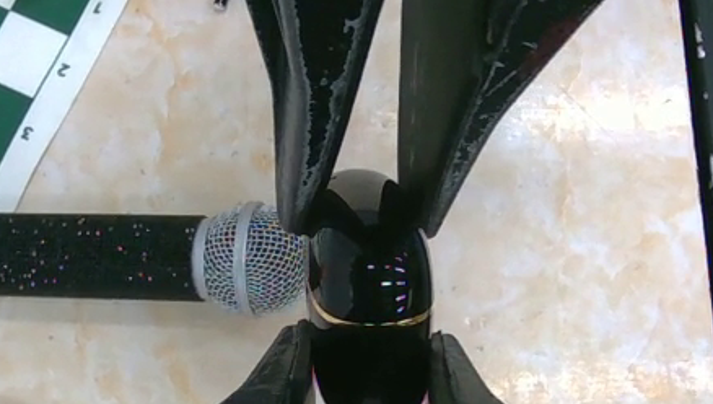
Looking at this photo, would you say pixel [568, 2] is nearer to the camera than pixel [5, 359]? Yes.
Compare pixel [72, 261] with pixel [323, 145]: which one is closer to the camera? Pixel [323, 145].
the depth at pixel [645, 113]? Around 34.2 centimeters.
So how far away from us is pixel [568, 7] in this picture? Around 10.1 centimeters.
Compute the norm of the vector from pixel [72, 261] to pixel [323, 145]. Around 23.0 centimeters.
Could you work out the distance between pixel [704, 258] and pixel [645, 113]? Around 7.5 centimeters.
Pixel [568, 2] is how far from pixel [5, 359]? Around 33.1 centimeters.
